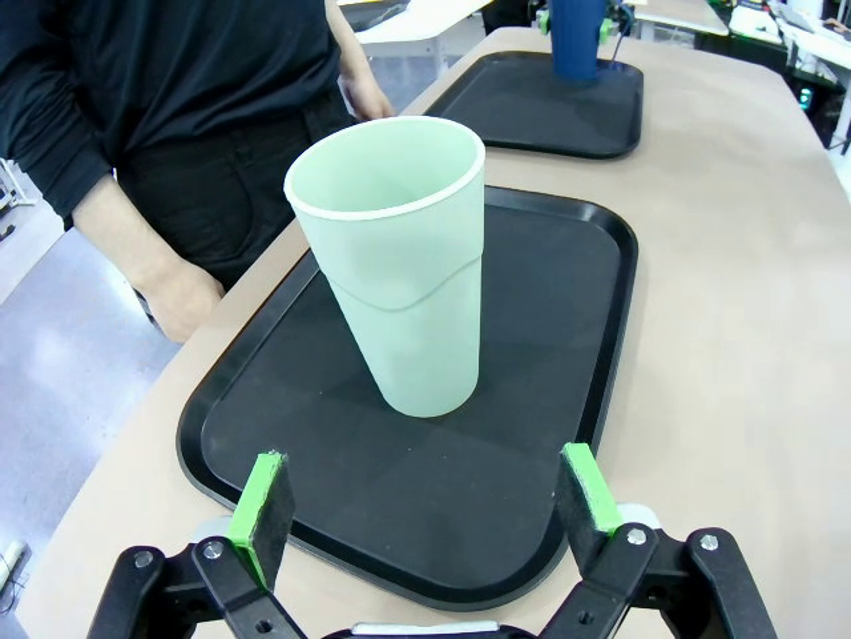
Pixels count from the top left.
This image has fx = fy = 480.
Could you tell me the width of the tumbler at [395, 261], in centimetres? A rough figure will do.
Approximately 7 centimetres.
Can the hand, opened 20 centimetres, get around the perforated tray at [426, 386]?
I can't spot any perforated tray.
